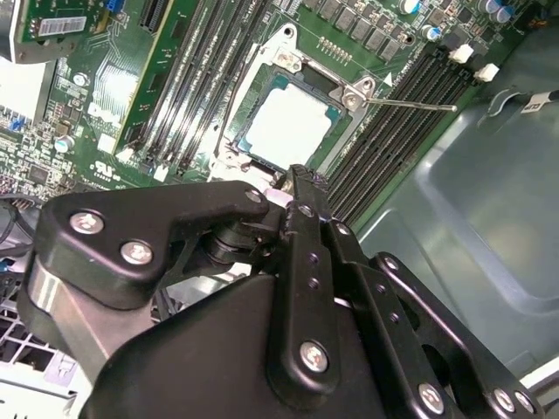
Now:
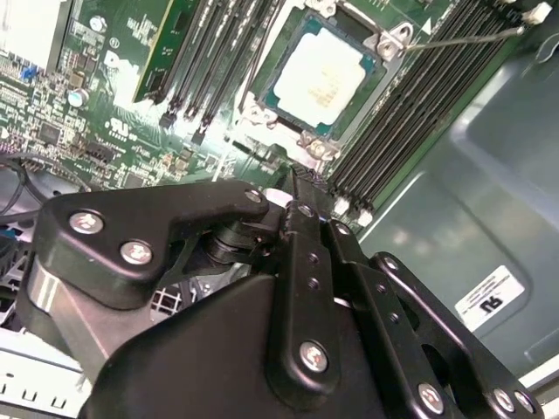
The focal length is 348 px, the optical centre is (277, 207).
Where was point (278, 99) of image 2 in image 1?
[250, 145]
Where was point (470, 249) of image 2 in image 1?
hidden
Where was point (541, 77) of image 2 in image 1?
[492, 129]
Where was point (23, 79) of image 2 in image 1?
[12, 128]
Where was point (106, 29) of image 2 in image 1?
[88, 83]
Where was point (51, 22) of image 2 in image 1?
[37, 79]
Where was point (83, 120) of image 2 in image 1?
[69, 163]
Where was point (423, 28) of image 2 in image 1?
[384, 81]
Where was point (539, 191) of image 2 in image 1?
[482, 243]
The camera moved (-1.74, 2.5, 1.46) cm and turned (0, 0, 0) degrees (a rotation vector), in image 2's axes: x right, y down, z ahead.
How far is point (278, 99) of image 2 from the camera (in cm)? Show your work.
Match in image 1: (250, 145)
Lens distortion: small
With the camera's turn undone = (250, 145) rotated by (0, 0, 0) degrees = (250, 145)
Disparity in y = 145 - 99 = 46 px
Pixels from centre = 145 - 207 = -62 px
Depth = (focal length * move down - pixels from centre * move ahead) / disparity = (348 * 2.5 - (-62) * 1.46) / 46 = (870 - (-90.52)) / 46 = 960.52 / 46 = 20.9 cm
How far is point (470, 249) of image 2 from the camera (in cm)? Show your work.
Match in image 1: hidden, so can't triangulate
Estimated depth: about 17.3 cm
